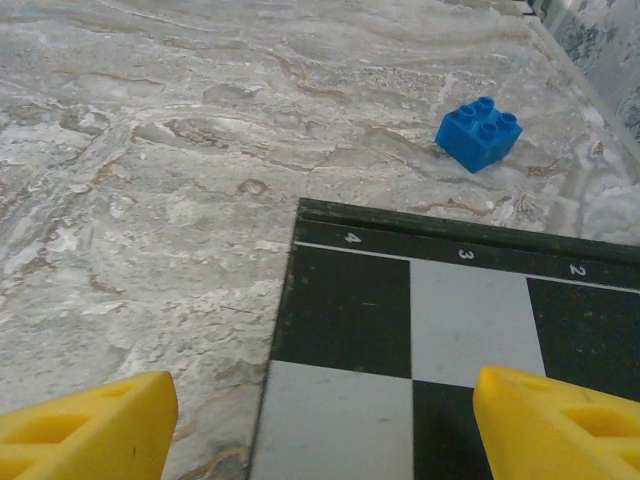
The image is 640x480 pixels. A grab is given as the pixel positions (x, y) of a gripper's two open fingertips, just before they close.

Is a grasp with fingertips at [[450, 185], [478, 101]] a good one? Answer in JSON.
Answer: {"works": true}

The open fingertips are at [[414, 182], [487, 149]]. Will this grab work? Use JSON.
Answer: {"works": false, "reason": "finger_hits_object"}

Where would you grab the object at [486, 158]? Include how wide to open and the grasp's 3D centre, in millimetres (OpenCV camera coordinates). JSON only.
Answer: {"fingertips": [[420, 126], [529, 157]], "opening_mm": 64, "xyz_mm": [89, -57, 226]}

